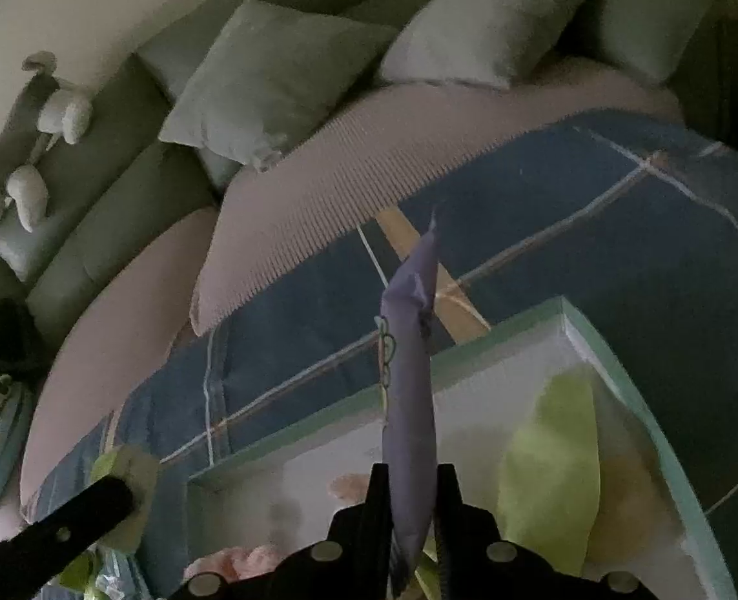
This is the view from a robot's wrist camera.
Tell me which of the point at (207, 318) and the point at (227, 427) is more distant from the lens. -> The point at (207, 318).
Is the point at (649, 465) at a shallower depth than the point at (301, 374)? -> Yes.
Can you tell if the point at (693, 568) is closer to the camera than the point at (480, 232)? -> Yes.
How far do you reckon the point at (207, 318) is from the point at (480, 232)? (Unit: centimetres) -> 37.8 centimeters.
Find the distance between the point at (118, 310) and the point at (227, 427). (Unit: centimetres) -> 56.5 centimeters.
Give the depth of the point at (118, 310) relative to the camera. (Unit: centimetres) -> 70.4 centimeters.
Distance from the point at (693, 568) to the point at (649, 465)? (Unit: centimetres) -> 5.9 centimeters.
